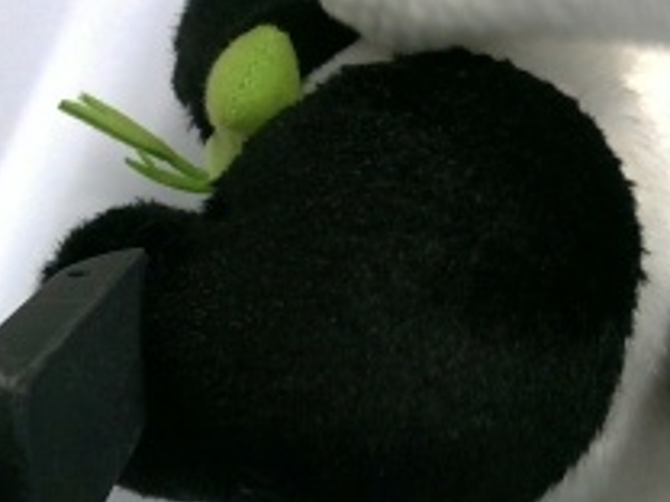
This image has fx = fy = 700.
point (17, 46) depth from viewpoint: 25.5 centimetres
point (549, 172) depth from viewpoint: 10.6 centimetres
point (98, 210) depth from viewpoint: 23.4 centimetres
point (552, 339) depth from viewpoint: 10.1 centimetres
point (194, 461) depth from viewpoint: 9.7 centimetres
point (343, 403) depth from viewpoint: 10.0 centimetres
